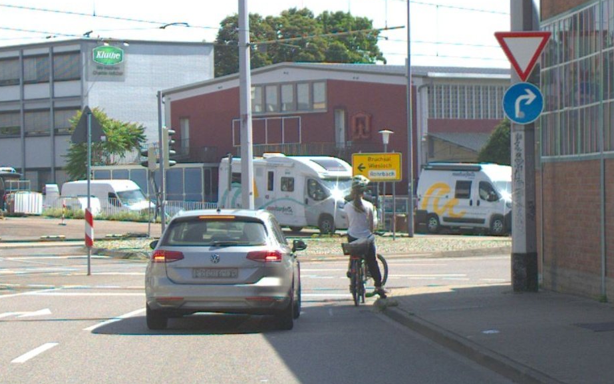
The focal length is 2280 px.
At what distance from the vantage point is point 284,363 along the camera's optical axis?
2181 centimetres

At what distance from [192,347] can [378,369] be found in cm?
389

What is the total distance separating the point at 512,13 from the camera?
32.8 m

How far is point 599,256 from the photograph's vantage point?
31.1 metres

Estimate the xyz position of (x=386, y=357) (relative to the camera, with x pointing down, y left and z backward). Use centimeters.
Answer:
(164, -79, -2282)

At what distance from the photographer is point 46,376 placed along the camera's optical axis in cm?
1987

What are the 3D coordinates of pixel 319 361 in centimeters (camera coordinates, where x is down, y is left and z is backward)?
(164, -12, -2218)

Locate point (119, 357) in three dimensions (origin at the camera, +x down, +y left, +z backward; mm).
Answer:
(1640, 1876, -22704)

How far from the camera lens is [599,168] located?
31.0m

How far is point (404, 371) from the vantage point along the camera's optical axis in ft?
68.7

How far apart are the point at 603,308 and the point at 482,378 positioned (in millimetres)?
8256

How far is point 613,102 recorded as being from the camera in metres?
32.9

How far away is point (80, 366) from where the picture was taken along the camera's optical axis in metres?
21.4

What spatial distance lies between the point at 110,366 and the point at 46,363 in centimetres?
63

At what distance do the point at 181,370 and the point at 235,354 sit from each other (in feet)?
8.45

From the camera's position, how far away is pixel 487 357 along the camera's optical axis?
2278cm
